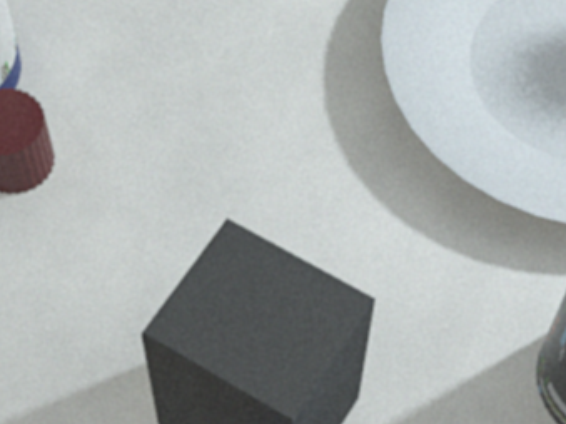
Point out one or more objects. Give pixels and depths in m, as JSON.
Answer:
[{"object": "cap", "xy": [9, 141], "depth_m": 0.558}, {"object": "box", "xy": [257, 359], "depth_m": 0.443}]

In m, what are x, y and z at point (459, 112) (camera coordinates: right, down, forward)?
(0.079, -0.044, 0.595)

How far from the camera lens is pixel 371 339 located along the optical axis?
21.56 inches

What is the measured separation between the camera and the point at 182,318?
1.477 feet

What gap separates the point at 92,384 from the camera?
53.5 cm

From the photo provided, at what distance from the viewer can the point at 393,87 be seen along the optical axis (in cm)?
59.0

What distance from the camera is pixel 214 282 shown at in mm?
458

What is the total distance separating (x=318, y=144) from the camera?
598 millimetres

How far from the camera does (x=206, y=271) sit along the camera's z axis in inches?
18.10

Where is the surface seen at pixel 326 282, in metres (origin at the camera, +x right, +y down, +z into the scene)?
(0.015, 0.025, 0.458)

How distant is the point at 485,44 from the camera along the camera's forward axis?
622 millimetres
